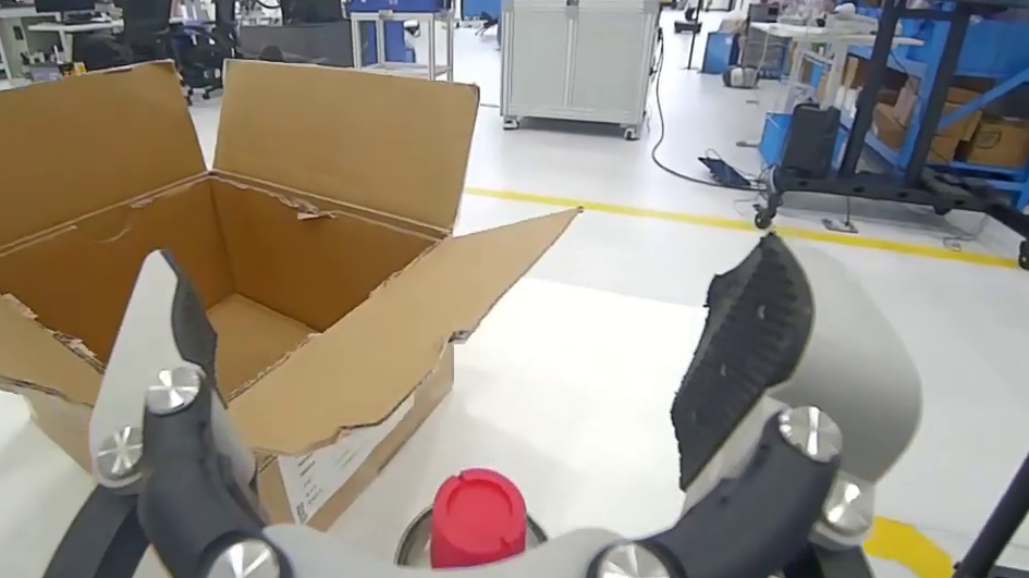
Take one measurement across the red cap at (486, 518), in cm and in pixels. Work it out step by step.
Actual size ≈ 3.2 cm
Edge pixels: (432, 518), (526, 518)
Size in the image = 526 - 432 = 94 px
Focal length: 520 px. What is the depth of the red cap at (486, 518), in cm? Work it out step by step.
Depth = focal length * actual size / size in the image = 520 * 3.2 / 94 = 17.7 cm
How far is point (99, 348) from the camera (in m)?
0.497
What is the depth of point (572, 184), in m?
2.781
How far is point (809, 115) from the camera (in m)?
2.184
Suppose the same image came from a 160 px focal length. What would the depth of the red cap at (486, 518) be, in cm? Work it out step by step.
Depth = focal length * actual size / size in the image = 160 * 3.2 / 94 = 5.4 cm
